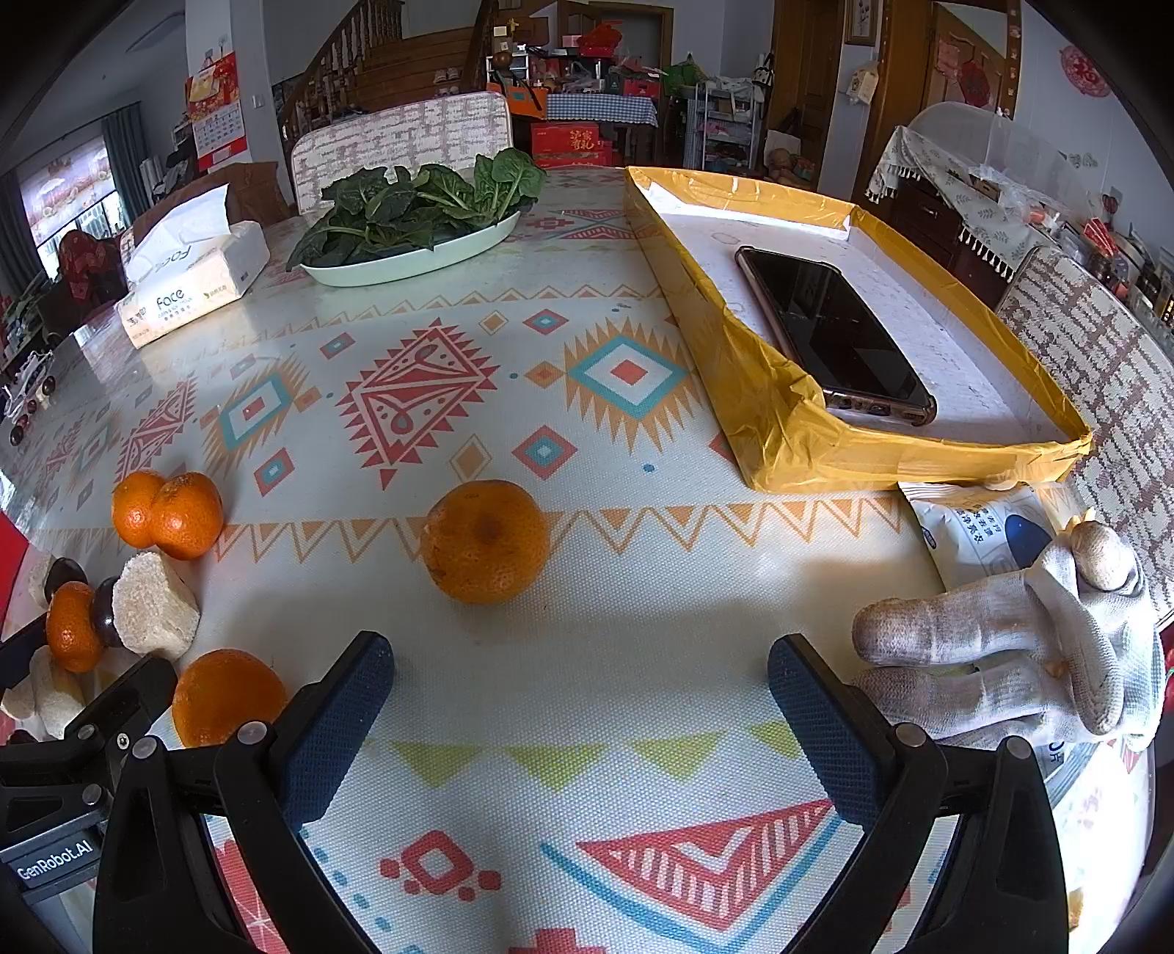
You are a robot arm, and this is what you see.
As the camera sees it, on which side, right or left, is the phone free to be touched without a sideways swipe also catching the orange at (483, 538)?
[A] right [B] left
A
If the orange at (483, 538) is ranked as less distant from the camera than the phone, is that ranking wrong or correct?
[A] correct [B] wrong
A
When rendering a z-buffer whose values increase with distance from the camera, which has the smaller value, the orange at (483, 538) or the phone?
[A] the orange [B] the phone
A
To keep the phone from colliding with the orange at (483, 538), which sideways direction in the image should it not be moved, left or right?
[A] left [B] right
A
